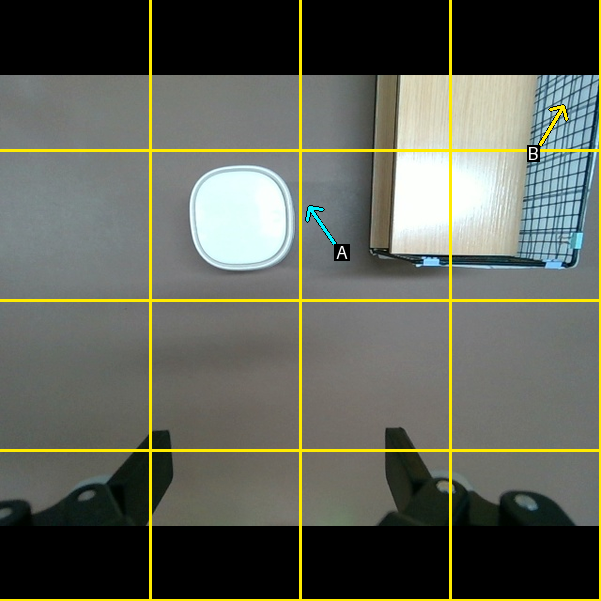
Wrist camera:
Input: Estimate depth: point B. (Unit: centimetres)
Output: 36.2 cm
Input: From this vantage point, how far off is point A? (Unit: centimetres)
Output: 58.0 cm
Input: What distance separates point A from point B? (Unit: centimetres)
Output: 33.8 cm
